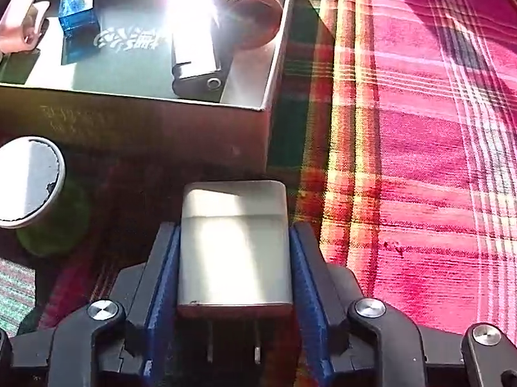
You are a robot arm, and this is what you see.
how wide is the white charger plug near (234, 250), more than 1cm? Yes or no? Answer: Yes
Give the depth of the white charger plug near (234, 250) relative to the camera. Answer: About 4.3in
